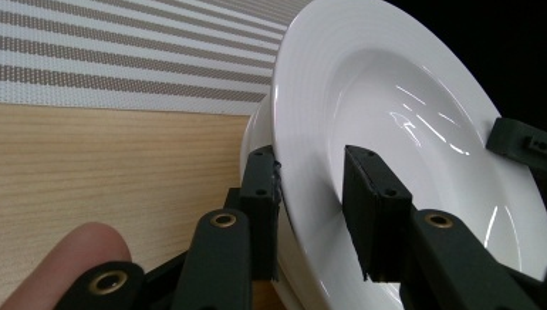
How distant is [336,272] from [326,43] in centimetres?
9.2

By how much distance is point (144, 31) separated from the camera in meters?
0.226

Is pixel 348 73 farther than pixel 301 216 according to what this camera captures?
Yes

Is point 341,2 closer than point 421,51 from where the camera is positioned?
Yes

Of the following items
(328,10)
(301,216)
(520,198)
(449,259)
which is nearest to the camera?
(449,259)

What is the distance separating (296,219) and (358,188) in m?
0.019

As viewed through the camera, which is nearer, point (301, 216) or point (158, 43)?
point (301, 216)

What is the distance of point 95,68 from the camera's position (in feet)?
0.600

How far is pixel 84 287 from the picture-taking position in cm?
5.5

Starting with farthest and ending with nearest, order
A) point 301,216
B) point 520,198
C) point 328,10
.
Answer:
point 520,198 > point 328,10 > point 301,216

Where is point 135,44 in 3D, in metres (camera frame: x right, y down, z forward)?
(-0.094, -0.075, 0.213)

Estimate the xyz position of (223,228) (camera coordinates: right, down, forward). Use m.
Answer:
(-0.011, 0.016, 0.066)

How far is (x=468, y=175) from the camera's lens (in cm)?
20.4

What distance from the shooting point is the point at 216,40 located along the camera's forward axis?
0.269 meters

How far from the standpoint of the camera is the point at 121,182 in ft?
0.484

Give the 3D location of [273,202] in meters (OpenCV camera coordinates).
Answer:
(0.000, 0.012, 0.075)

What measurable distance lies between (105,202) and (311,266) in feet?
0.331

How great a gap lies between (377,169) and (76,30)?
0.204m

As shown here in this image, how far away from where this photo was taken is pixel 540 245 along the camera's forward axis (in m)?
0.191

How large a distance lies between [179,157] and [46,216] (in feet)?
0.217

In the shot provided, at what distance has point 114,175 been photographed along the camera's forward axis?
0.148m

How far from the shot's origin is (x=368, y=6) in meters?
0.170

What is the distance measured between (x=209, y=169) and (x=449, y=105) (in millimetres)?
162
